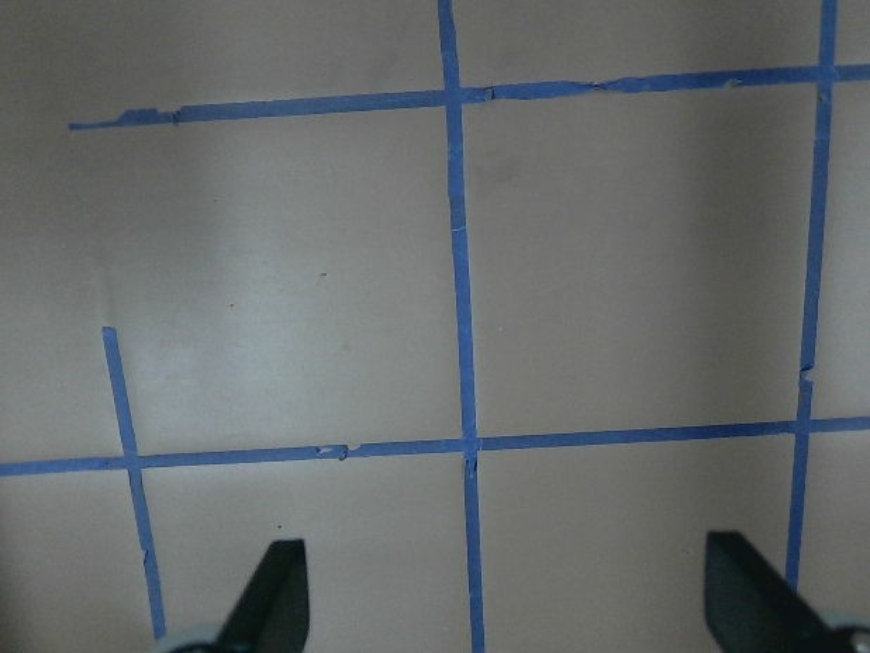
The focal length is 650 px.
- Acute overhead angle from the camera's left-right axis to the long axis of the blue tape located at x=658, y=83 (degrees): 4 degrees
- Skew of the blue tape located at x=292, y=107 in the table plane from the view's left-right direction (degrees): 4 degrees
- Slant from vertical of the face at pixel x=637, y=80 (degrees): 90 degrees
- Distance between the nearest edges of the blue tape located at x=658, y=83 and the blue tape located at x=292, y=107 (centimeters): 2.5 cm
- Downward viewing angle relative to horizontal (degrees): 76 degrees
